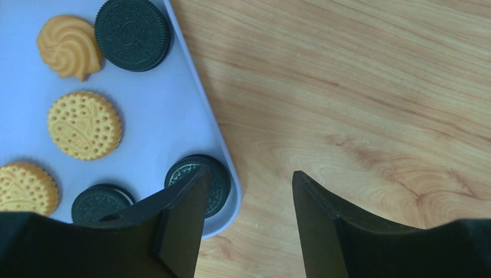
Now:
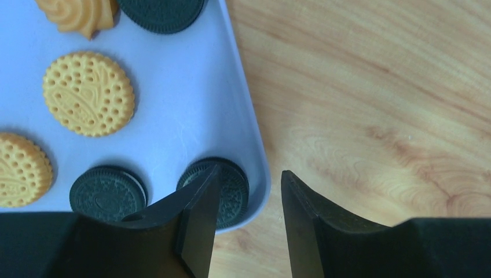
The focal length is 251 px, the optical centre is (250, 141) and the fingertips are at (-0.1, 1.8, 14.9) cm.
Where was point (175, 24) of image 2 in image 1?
[146, 63]
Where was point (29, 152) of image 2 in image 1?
[39, 177]
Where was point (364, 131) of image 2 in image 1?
[324, 139]
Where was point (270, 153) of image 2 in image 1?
[241, 165]
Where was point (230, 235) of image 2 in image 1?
[215, 243]
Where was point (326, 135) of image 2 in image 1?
[290, 145]
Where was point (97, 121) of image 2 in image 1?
[91, 147]
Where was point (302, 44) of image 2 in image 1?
[258, 70]
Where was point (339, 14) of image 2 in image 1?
[285, 41]
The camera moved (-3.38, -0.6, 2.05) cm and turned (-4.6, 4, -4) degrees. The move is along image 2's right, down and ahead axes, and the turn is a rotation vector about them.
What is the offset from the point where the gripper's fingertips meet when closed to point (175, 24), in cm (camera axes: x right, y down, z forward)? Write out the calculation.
Match in image 1: (146, 63)
Lens distortion: small
Corrected for the turn = (146, 63) rotated by (4.6, -4, 4) degrees = (128, 29)
Parallax in x = 128 - 175 = -47 px
Pixels from centre = 128 - 250 = -122 px
Depth = (focal length * move right - pixels from centre * move ahead) / parallax = (251 * (-3.38) - (-122) * 2.05) / (-47) = (-848.38 - (-250.1)) / (-47) = -598.28 / (-47) = 12.7 cm
Right of the camera = (x - centre x) * depth / focal length = (175 - 250) * 12.7 / 251 = -3.8 cm
Down from the camera = (y - centre y) * depth / focal length = (24 - 141) * 12.7 / 251 = -5.9 cm
Offset = (right, down, depth) - fingertips = (-3.8, -5.9, 12.7) - (-0.1, 1.8, 14.9) = (-3.7, -7.7, -2.2) cm
Between the fingers? no
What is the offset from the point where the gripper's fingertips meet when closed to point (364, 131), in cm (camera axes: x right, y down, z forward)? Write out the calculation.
Match in image 1: (324, 139)
Lens distortion: small
Corrected for the turn = (324, 139) rotated by (4.6, -4, 4) degrees = (306, 124)
Parallax in x = 306 - 364 = -58 px
Pixels from centre = 306 - 250 = 56 px
Depth = (focal length * move right - pixels from centre * move ahead) / parallax = (251 * (-3.38) - 56 * 2.05) / (-58) = (-848.38 - 114.8) / (-58) = -963.18 / (-58) = 16.6 cm
Right of the camera = (x - centre x) * depth / focal length = (364 - 250) * 16.6 / 251 = 7.5 cm
Down from the camera = (y - centre y) * depth / focal length = (131 - 141) * 16.6 / 251 = -0.7 cm
Offset = (right, down, depth) - fingertips = (7.5, -0.7, 16.6) - (-0.1, 1.8, 14.9) = (7.6, -2.5, 1.7) cm
Between the fingers? no
